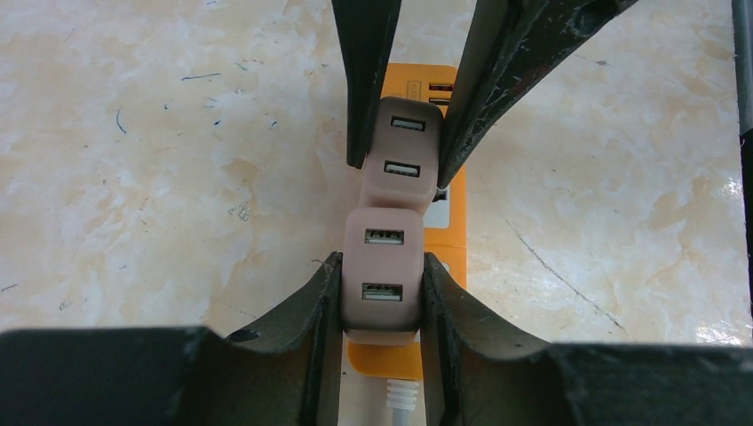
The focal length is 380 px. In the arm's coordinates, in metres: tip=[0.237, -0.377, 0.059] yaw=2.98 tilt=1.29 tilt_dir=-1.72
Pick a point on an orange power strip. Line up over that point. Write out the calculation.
Orange power strip: at (419, 82)
Spot straight below the gripper: (382, 262)
Gap right in the picture ≈ 0.019 m
Gap up in the picture ≈ 0.103 m
Picture right, in the arm's axes = (cos(yaw), sin(yaw)) = (cos(2.98), sin(2.98)) = (-0.987, 0.161)
Picture up, in the arm's axes = (-sin(yaw), cos(yaw)) = (-0.161, -0.987)
Move = gap right · picture right + gap up · picture up = 0.019 · (-0.987, 0.161) + 0.103 · (-0.161, -0.987) = (-0.035, -0.099) m
Goal = tip + move = (0.237, -0.377) + (-0.035, -0.099) = (0.202, -0.476) m
Distance to move = √((-0.035)² + (-0.099)²) = 0.105 m
Lined up to begin with (within 0.02 m)? 0.105 ≥ 0.02, so no
